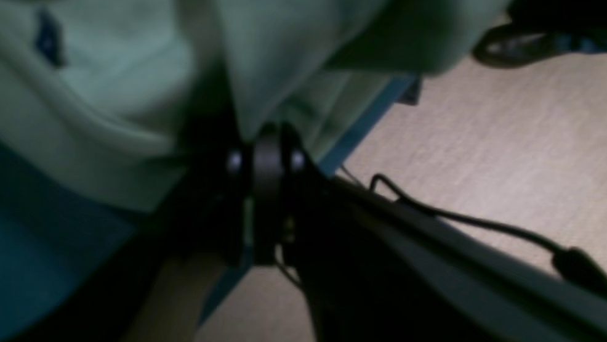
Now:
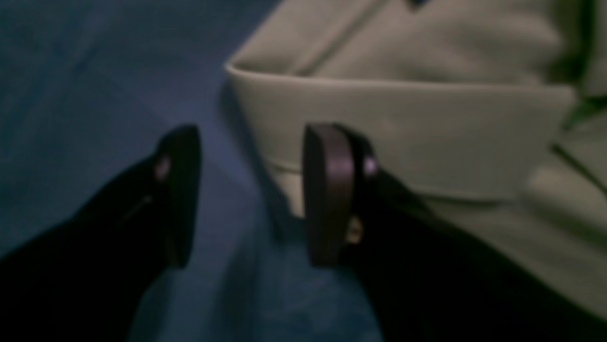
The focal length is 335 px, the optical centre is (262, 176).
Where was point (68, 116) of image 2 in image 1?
out of view
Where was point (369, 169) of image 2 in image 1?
on the gripper
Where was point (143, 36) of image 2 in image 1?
out of view
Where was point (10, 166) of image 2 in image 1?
out of view
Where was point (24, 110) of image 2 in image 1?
out of view
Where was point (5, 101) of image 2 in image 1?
out of view
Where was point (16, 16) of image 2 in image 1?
out of view
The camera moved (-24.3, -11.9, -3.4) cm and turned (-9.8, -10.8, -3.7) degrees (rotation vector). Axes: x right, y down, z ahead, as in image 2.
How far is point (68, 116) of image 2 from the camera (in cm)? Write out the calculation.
In image 1: out of view, so can't triangulate
Depth by eye ≈ 19.7 cm
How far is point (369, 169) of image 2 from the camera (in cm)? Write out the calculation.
In image 1: it moves with the camera, so can't triangulate
Depth by eye ≈ 8.1 cm
